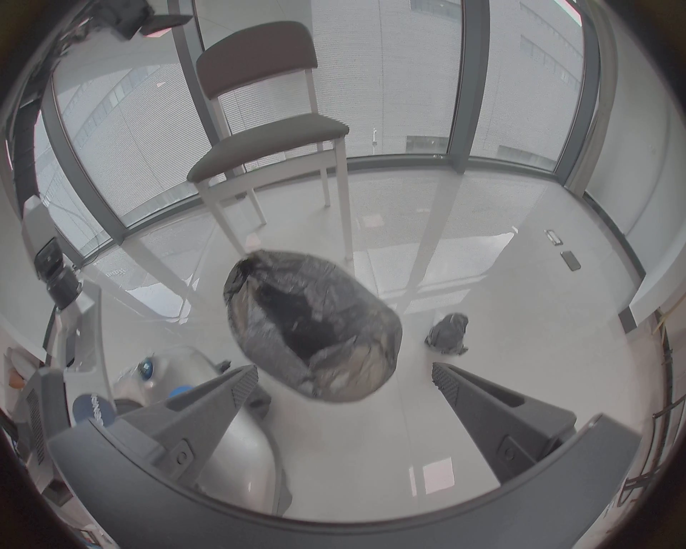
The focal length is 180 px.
From where this photo was taken, how far away is the spot at x=221, y=236? In centimetres, please. 86 cm
From where this photo was taken, how far away is the spot at x=482, y=306? In centimetres, please. 52 cm
From where this photo was taken, how far away is the spot at x=460, y=303? In centimetres, please. 54 cm
From where this photo was taken, how far away is the spot at x=397, y=147? In centimetres, please. 105 cm
From where this photo was taken, how far away is the spot at x=443, y=164? In centimetres, please. 108 cm
From where this photo was taken, how far away is the spot at x=440, y=323? In centimetres, please. 40 cm
